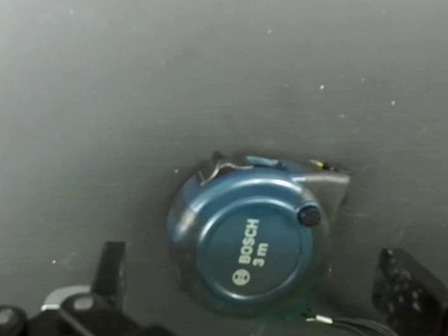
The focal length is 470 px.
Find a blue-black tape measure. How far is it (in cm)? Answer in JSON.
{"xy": [254, 206], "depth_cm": 16.4}
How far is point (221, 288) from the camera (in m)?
0.175
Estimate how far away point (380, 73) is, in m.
0.181
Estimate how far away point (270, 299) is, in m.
0.177
